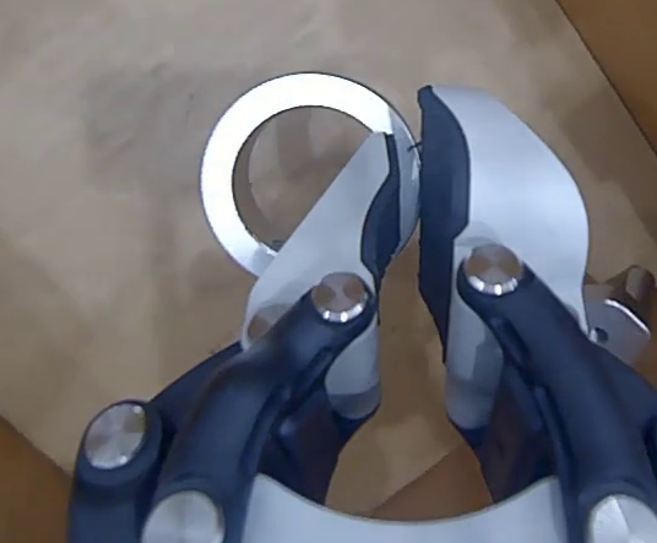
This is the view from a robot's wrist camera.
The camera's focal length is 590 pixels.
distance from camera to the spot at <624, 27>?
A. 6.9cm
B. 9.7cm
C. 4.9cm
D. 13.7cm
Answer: D.
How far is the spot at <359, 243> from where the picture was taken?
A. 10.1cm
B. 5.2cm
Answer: A.
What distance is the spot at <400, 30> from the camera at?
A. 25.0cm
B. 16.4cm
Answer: B.
